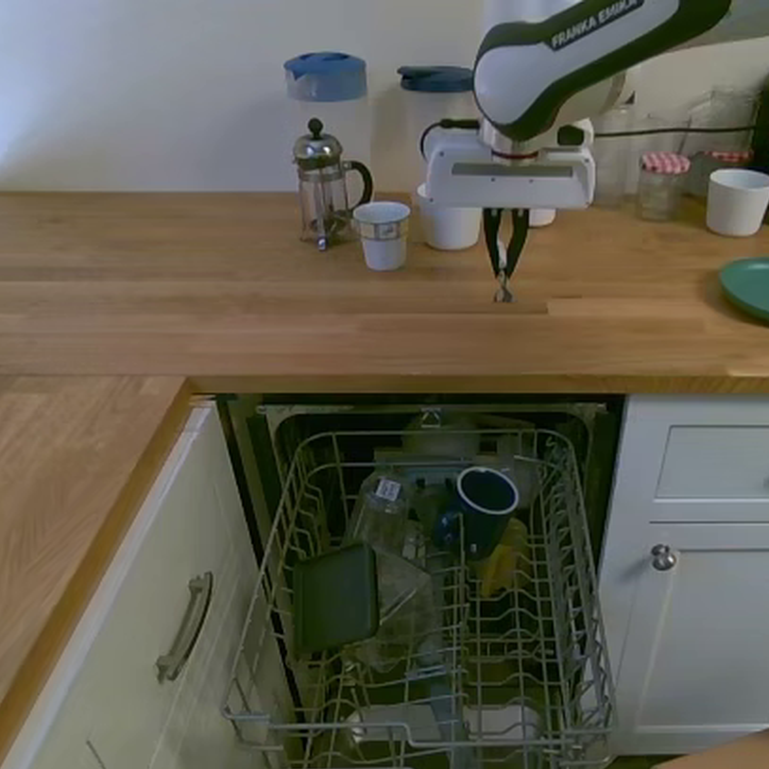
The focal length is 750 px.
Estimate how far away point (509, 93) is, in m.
0.665
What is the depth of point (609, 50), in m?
0.600
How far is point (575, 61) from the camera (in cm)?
62.1
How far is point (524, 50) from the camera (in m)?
0.643
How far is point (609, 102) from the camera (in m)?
0.728
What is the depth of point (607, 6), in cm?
58.4
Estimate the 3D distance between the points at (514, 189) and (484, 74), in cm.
20.9
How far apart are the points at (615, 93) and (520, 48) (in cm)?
12.3
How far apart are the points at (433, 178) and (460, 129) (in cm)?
6.0
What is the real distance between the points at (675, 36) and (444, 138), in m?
0.332
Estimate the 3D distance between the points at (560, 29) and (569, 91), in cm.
4.8
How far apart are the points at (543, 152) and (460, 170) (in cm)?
9.7
